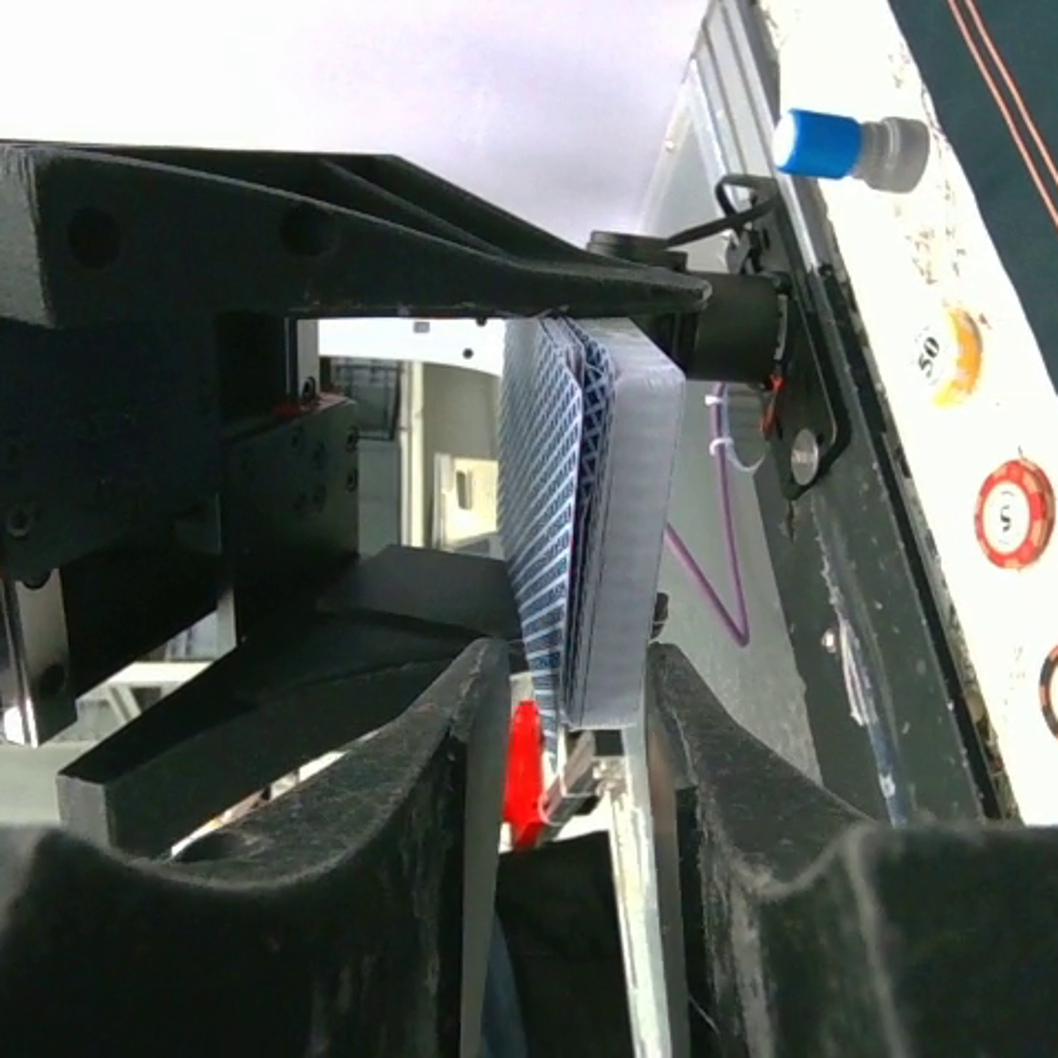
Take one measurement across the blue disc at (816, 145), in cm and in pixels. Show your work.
True size ≈ 3.7 cm
Opposite edges: (775, 139), (858, 151)
Size in pixels = √((858 − 775)² + (151 − 139)²) = 84 px
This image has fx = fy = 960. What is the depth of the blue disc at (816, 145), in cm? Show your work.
Distance from the camera = focal length × true size ÷ size in pixels = 960 × 3.7 ÷ 84 = 42.3 cm
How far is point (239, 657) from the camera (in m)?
0.184
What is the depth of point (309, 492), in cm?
21.0
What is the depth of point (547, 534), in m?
0.168
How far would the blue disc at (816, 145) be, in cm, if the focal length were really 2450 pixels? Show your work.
Distance from the camera = focal length × true size ÷ size in pixels = 2450 × 3.7 ÷ 84 = 107.9 cm
